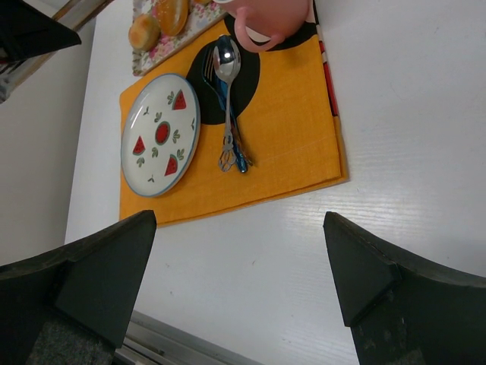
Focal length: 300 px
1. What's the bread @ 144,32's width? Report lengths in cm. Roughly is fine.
About 5cm
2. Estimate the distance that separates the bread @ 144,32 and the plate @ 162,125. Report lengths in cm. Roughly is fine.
About 19cm
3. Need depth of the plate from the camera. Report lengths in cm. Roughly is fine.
About 49cm
